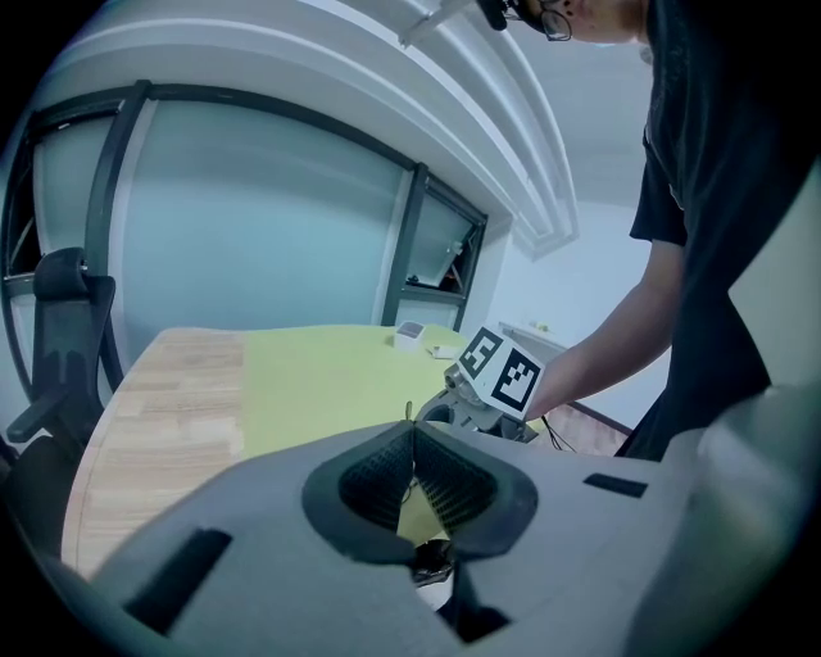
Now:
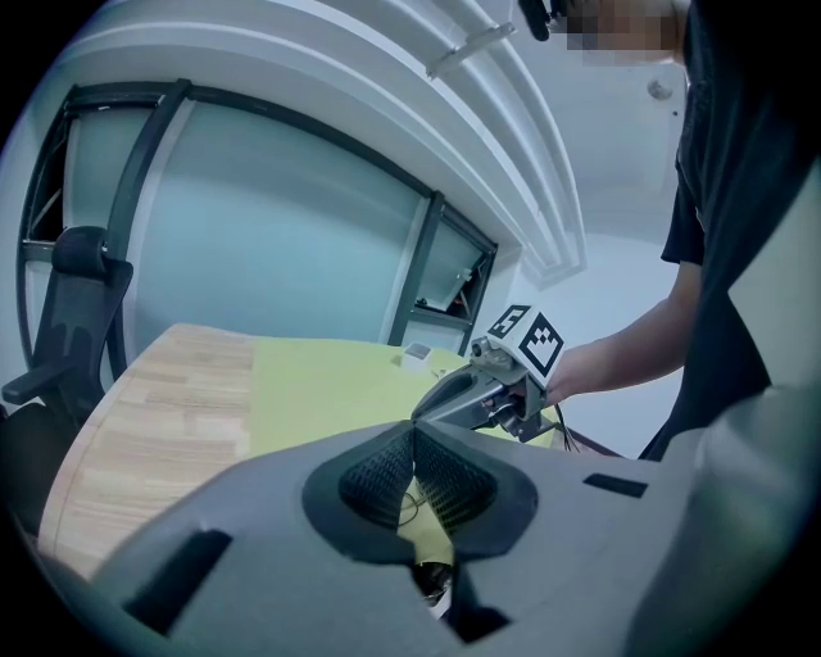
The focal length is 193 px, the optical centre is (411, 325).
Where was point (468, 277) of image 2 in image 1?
[459, 251]
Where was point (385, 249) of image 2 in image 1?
[371, 228]
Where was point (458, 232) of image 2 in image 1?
[445, 205]
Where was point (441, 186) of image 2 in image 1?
[425, 158]
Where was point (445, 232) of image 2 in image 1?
[432, 205]
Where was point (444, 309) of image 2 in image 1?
[436, 285]
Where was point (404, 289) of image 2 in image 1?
[393, 267]
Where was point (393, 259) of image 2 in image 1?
[379, 238]
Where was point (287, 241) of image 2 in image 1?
[268, 230]
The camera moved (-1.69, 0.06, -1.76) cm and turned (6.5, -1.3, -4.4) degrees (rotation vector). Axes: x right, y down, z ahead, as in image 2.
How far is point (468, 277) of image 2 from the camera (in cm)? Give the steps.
Same point in image 1: (459, 251)
Lens distortion: small
Corrected for the turn = (459, 251) rotated by (-6.5, 1.3, 4.4) degrees = (466, 279)
Parallax in x = 466 - 468 = -2 px, too small to triangulate
Depth ≈ 182.2 cm
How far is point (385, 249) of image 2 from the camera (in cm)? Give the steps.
Same point in image 1: (371, 228)
Lens distortion: too large to triangulate
Depth ≈ 118.2 cm
